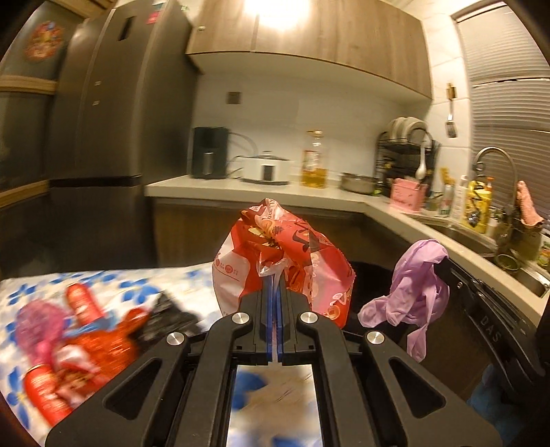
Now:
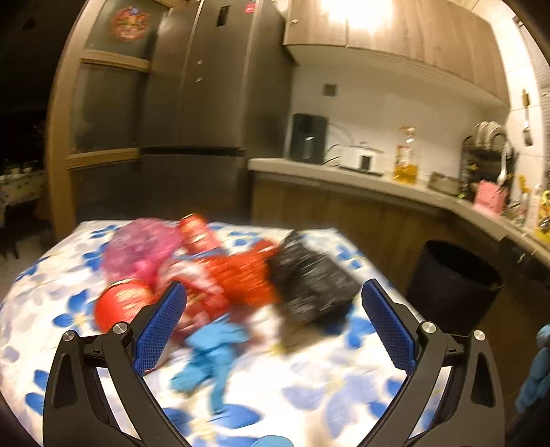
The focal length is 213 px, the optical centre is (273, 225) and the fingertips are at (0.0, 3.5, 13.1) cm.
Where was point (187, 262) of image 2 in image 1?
[72, 344]
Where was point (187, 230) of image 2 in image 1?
[72, 300]
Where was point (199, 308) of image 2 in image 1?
[88, 388]
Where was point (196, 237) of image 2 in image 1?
[80, 308]
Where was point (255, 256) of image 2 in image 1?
[121, 333]
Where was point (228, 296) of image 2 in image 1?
[107, 374]
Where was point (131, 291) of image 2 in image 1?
[39, 377]
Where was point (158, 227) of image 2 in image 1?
[46, 306]
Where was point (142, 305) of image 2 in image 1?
[50, 389]
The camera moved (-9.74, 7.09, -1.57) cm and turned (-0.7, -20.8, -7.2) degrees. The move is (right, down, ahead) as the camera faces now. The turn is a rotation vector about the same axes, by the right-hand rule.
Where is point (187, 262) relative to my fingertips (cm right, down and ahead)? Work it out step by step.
Match in image 1: (72, 344)
Lens distortion: too large to triangulate
Depth ~ 23.2 cm
Right of the camera ~ -10.1 cm
Down from the camera ~ 4.3 cm
From the fingertips = (right, down, depth) - fingertips = (-10.1, 4.3, 23.2) - (0.0, 3.5, 13.1) = (-10.1, 0.8, 10.1) cm
Would the fingertips close on that exact spot? no
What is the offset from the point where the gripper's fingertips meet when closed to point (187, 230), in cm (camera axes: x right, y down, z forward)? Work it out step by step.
Match in image 1: (72, 300)
Lens distortion: too large to triangulate
Depth ~ 31.5 cm
Right of the camera ~ -13.6 cm
Down from the camera ~ 0.8 cm
From the fingertips = (right, down, depth) - fingertips = (-13.6, 0.8, 31.5) - (0.0, 3.5, 13.1) = (-13.6, -2.7, 18.4) cm
Would the fingertips close on that exact spot? no
